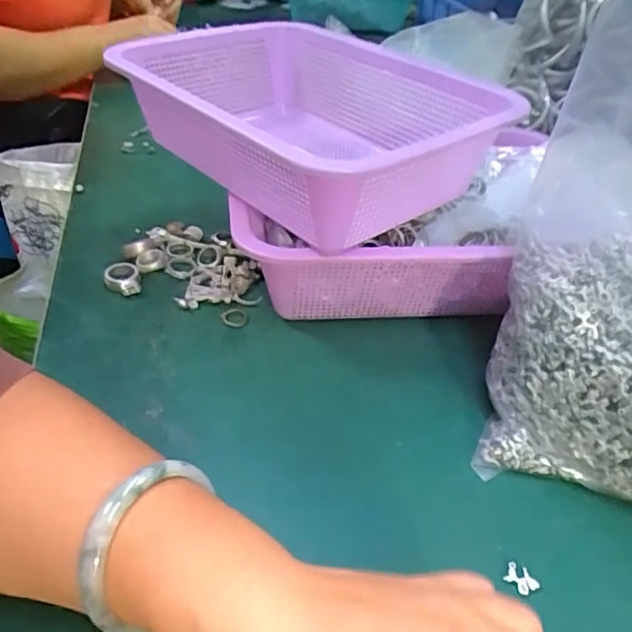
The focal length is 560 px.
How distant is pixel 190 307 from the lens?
420 mm

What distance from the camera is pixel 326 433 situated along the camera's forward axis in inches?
13.59

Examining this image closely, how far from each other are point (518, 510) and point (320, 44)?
0.37 meters

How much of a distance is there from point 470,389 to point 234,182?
0.21 metres

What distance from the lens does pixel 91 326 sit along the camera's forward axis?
1.299 ft

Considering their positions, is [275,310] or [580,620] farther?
[275,310]

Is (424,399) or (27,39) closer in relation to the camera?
(424,399)

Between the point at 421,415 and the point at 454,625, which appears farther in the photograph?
the point at 421,415

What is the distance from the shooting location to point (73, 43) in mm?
752

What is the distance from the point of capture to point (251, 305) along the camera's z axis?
1.418 ft

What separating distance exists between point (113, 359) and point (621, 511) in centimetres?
32.2

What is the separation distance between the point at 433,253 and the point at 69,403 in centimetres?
23.1

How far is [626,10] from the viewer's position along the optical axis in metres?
0.47

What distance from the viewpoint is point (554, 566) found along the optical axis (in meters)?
0.28

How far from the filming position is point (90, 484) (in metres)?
0.22

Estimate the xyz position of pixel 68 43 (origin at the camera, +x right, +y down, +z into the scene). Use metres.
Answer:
(-0.336, -0.371, 0.755)

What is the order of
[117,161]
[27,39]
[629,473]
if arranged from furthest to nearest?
[27,39]
[117,161]
[629,473]

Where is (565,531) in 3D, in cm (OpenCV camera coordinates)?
(13.6, 11.7, 30.2)

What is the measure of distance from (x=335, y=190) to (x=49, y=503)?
19.6 centimetres

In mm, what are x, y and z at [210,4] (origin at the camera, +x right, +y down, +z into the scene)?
(-205, -604, 1076)

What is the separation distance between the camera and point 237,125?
29.6 centimetres

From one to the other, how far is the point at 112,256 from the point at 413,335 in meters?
0.26

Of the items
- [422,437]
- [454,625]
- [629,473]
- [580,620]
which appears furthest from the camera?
[422,437]
